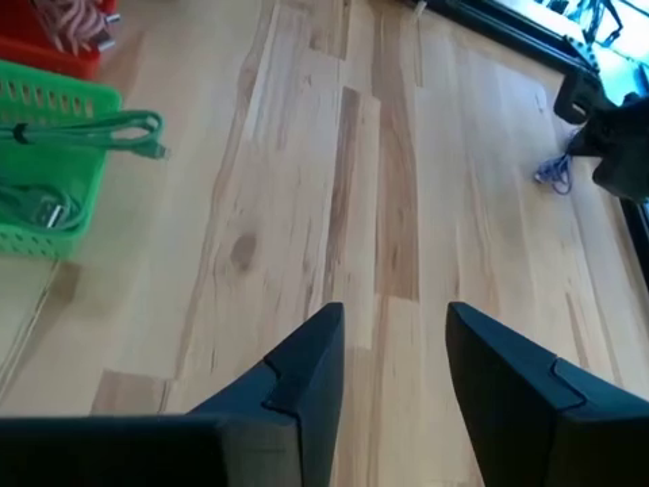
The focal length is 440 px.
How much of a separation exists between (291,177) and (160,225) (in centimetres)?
11.8

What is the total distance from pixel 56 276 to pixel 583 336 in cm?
46.0

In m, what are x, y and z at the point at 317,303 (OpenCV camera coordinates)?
(-0.005, 0.047, 0.344)

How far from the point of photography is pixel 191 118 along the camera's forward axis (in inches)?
15.12

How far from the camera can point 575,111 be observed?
1.462 ft

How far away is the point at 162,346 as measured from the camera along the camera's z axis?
0.962ft

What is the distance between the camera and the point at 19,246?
10.77 inches

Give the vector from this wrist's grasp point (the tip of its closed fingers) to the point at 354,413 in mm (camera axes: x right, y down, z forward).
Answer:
(3, 103, 206)

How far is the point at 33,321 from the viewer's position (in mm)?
276

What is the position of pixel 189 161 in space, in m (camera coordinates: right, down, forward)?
(-0.108, -0.066, 0.364)

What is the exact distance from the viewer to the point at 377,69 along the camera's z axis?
1.657ft

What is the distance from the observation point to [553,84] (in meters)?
0.642

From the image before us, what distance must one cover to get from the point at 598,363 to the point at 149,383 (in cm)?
40.6

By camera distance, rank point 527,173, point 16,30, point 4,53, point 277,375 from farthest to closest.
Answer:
point 527,173 > point 16,30 > point 4,53 > point 277,375

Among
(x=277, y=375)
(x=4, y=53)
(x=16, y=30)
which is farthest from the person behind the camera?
(x=16, y=30)

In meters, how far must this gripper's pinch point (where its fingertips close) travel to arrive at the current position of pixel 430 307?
0.282

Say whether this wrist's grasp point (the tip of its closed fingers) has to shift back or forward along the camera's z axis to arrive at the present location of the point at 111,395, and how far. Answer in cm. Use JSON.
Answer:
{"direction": "forward", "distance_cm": 16.3}

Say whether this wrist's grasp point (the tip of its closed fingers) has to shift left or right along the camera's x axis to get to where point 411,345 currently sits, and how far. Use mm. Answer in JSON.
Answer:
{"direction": "right", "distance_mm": 53}

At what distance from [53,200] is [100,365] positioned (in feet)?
0.338

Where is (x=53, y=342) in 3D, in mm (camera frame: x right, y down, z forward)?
(-162, 60, 274)

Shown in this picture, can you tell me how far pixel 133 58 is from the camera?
0.392 meters

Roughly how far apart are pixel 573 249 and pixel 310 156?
32.0cm

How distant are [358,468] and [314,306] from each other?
11.8 centimetres

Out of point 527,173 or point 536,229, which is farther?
point 527,173

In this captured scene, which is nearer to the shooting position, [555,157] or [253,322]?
[253,322]

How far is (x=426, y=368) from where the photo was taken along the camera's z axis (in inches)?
13.74

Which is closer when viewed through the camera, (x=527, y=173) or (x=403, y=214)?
(x=403, y=214)
